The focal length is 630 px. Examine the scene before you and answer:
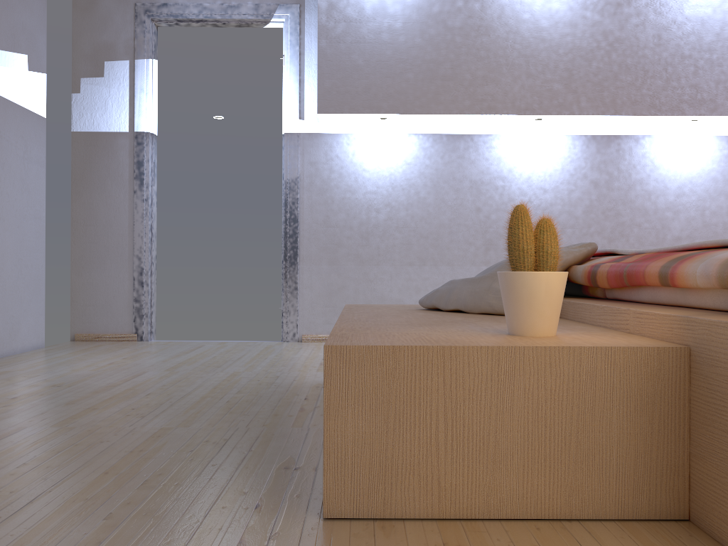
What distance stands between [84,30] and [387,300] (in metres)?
2.54

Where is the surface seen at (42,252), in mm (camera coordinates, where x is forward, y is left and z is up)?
(3565, 1819, 119)

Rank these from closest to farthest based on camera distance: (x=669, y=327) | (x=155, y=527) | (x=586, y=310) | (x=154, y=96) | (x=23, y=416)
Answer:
(x=155, y=527) → (x=669, y=327) → (x=586, y=310) → (x=23, y=416) → (x=154, y=96)

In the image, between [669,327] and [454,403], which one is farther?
[669,327]

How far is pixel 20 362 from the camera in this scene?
3.00 m

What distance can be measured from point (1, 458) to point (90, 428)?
297 mm

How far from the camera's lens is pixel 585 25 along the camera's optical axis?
3.73m

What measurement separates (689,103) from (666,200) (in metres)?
0.59

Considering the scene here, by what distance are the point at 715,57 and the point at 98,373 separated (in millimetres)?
3786

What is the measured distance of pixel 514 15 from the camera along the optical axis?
373 centimetres

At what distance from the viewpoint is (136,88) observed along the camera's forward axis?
3.93 m

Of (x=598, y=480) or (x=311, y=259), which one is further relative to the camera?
(x=311, y=259)

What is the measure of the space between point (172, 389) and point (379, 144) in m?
2.19

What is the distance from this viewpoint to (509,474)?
1104 mm

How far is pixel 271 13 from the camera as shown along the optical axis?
3.94 metres

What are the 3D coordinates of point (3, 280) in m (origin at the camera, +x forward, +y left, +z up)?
(3.18, 1.82, -0.04)

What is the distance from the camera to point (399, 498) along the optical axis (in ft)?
3.62

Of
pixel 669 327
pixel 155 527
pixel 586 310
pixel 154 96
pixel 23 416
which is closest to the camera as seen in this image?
pixel 155 527

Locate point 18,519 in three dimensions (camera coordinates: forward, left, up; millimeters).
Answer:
(1099, 601, -429)

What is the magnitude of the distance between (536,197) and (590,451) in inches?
119

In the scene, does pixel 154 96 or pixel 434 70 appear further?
pixel 154 96

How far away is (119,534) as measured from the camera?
1.03 m

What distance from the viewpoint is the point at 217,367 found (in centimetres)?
289
